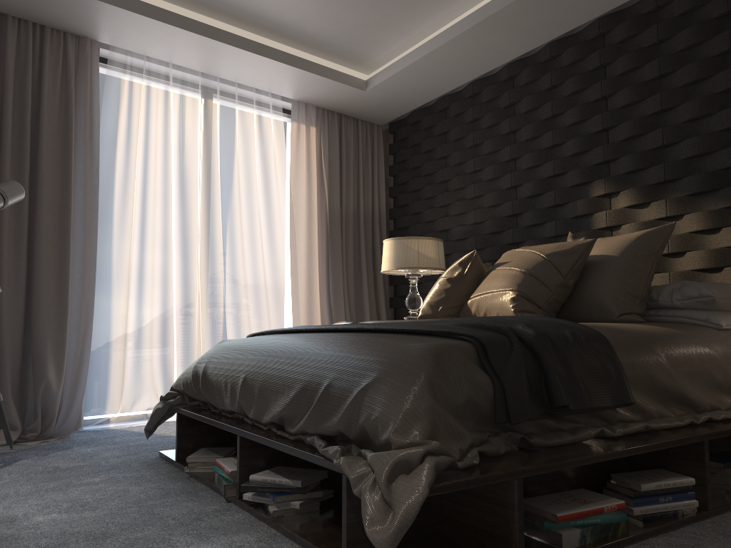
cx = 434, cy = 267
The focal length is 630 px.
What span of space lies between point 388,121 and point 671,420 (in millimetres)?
4247

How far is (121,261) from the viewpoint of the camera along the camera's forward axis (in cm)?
411

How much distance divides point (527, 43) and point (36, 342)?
11.6ft

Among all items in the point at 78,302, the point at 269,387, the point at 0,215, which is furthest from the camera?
the point at 78,302

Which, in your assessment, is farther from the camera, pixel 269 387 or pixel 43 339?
pixel 43 339

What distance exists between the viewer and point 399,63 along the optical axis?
462 centimetres

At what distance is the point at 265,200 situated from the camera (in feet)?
16.3

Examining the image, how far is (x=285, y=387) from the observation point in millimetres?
2016

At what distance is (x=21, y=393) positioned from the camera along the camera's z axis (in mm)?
3600

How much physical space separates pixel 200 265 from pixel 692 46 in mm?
3515

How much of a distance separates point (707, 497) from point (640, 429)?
0.98 ft

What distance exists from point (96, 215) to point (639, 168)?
335 centimetres

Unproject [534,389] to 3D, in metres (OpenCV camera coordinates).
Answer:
(0.28, 0.35, 1.78)

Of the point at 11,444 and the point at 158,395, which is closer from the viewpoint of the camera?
the point at 11,444

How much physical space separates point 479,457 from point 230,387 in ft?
4.02

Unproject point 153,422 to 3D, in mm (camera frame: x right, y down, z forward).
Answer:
(-1340, 735, 2989)

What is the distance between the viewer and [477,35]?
407 centimetres

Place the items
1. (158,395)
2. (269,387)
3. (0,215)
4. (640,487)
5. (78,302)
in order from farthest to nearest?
1. (158,395)
2. (78,302)
3. (0,215)
4. (269,387)
5. (640,487)

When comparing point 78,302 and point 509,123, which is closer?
point 78,302

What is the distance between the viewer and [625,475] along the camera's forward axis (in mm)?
2006

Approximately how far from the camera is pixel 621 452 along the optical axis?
175 centimetres

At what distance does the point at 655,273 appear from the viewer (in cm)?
346

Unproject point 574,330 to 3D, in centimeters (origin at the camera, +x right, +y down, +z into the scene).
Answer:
(46, 21, 208)
